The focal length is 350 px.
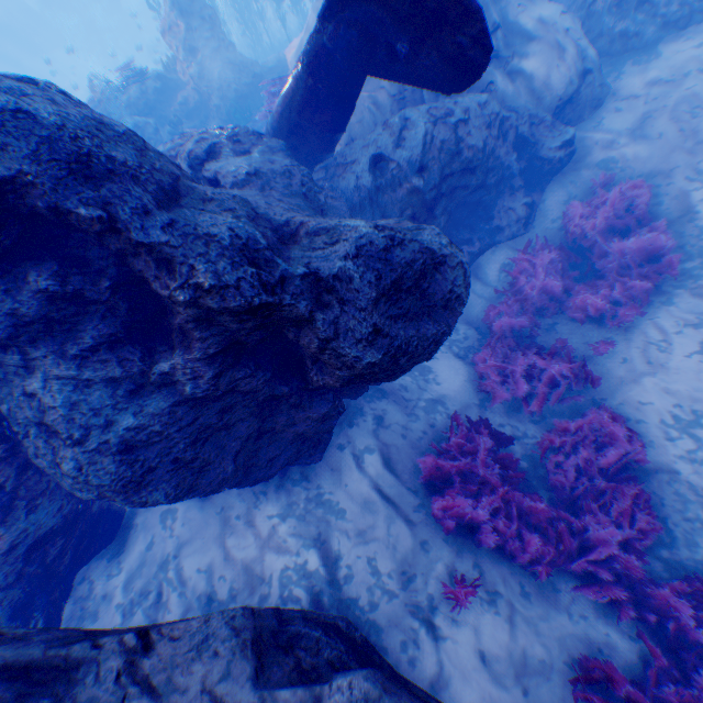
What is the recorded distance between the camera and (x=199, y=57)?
1298cm

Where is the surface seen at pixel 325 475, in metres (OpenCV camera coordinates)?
(-0.42, 2.03, 5.77)

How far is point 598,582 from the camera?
449 cm

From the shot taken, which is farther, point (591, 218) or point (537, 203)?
point (537, 203)

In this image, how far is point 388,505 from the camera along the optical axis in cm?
533

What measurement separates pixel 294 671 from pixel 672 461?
6143mm

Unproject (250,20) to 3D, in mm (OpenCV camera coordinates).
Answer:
(-6036, -19889, 21109)

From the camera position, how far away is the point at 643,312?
6.78 meters

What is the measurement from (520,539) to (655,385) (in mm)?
3781

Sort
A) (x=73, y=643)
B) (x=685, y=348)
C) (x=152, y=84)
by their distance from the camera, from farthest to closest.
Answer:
1. (x=152, y=84)
2. (x=685, y=348)
3. (x=73, y=643)

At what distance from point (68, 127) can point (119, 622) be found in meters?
6.14

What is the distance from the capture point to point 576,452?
5672 mm

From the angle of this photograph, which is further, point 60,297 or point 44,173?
point 60,297

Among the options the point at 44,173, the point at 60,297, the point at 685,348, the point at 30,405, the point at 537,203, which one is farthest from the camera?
the point at 537,203

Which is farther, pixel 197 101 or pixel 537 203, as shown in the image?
pixel 197 101

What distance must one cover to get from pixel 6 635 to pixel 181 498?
194cm

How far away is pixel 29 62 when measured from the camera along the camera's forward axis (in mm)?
36344

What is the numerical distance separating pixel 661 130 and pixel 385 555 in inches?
418

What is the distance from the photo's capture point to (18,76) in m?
3.92

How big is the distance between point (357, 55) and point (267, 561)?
700 centimetres

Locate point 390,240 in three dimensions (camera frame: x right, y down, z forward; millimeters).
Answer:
(426, -1217, 3836)

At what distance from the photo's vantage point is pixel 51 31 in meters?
37.2

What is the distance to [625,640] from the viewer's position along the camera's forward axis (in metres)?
4.21
